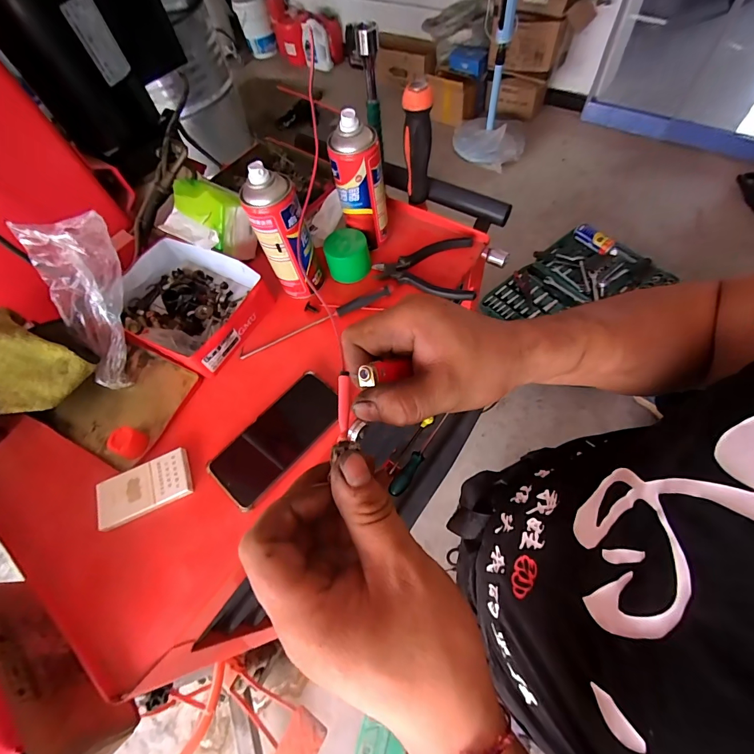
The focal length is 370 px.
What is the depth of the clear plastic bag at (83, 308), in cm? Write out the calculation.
Edges: (33, 224), (127, 387)
Real span across the line of sight ~ 24.0 cm
Span in the image = sqrt((127 - 33)**2 + (387 - 224)**2) = 188 px
Distance = focal length * real span / span in the image = 370 * 24.0 / 188 = 47.2 cm
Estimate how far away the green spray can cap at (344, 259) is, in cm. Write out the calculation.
Edges: (346, 227), (346, 283)
Real span across the line of sight ~ 8.4 cm
Span in the image = 283 - 227 = 56 px
Distance = focal length * real span / span in the image = 370 * 8.4 / 56 = 55.5 cm
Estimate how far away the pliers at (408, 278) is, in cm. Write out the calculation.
Edges: (373, 266), (476, 295)
Real span across the line of sight ~ 15.4 cm
Span in the image = sqrt((476 - 373)**2 + (295 - 266)**2) = 107 px
Distance = focal length * real span / span in the image = 370 * 15.4 / 107 = 53.3 cm
